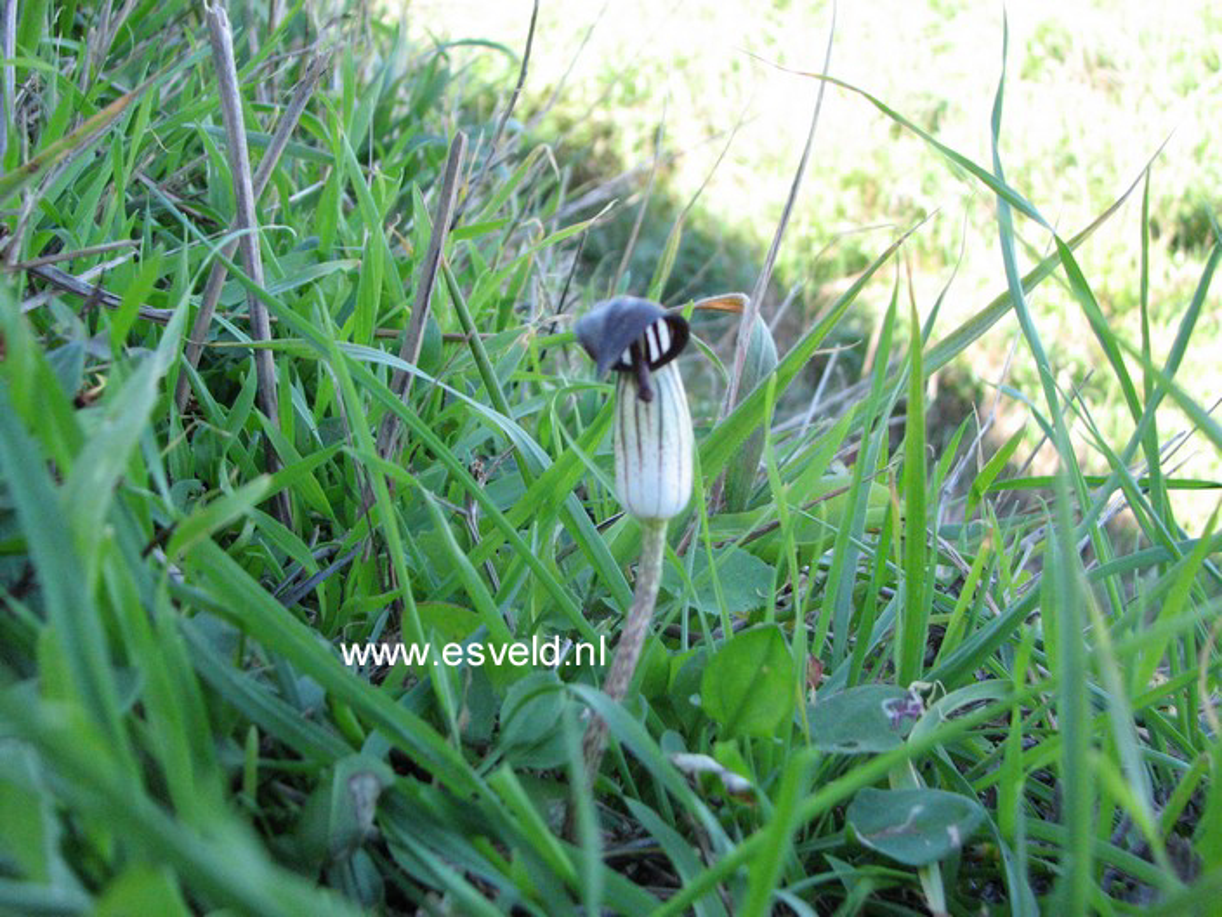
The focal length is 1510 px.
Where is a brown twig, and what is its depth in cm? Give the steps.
Pixel: (257, 193)
Endpoints: (174, 402), (320, 54)
Span in pixels = sqrt((320 - 174)^2 + (402 - 54)^2) = 377 px
True span: about 8.5 cm
Depth = focal length * true span / span in pixels = 1510 * 8.5 / 377 = 34.0 cm
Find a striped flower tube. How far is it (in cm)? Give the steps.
Pixel: (644, 403)
Endpoints: (627, 297), (663, 518)
Span in pixels = sqrt((663 - 627)^2 + (518 - 297)^2) = 224 px
True span: about 3.9 cm
Depth = focal length * true span / span in pixels = 1510 * 3.9 / 224 = 26.3 cm
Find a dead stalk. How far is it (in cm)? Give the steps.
Pixel: (422, 294)
Endpoints: (384, 457), (460, 131)
Span in pixels = sqrt((460 - 384)^2 + (457 - 131)^2) = 335 px
True span: about 7.4 cm
Depth = focal length * true span / span in pixels = 1510 * 7.4 / 335 = 33.4 cm
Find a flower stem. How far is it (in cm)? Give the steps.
Pixel: (627, 641)
Endpoints: (571, 836), (665, 520)
Span in pixels = sqrt((665 - 571)^2 + (836 - 520)^2) = 330 px
True span: about 5.8 cm
Depth = focal length * true span / span in pixels = 1510 * 5.8 / 330 = 26.5 cm
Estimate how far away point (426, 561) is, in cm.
33.1
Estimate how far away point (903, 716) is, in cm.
29.7
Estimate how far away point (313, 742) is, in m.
0.264
